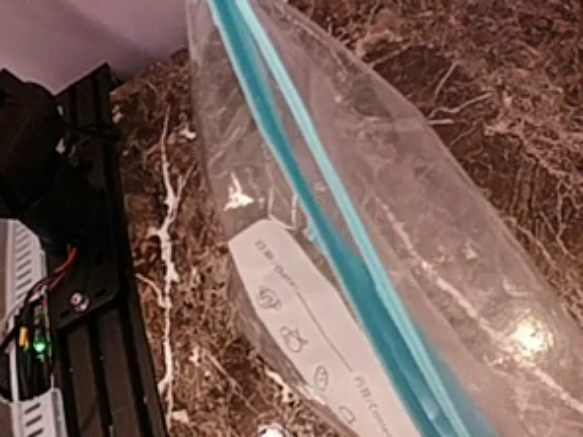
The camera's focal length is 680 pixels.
nearer to lens (the surface at (x=404, y=12) / the surface at (x=162, y=323)) = surface at (x=162, y=323)
nearer to lens (the surface at (x=436, y=22) / the surface at (x=452, y=136)) = surface at (x=452, y=136)
camera-to-surface at (x=465, y=50) distance (cm) = 48.4
depth at the surface at (x=190, y=286) (cm) = 46.8
distance camera to the surface at (x=184, y=378) (cm) = 42.6
d(the surface at (x=184, y=378), the surface at (x=162, y=323)) (cm) = 4.9
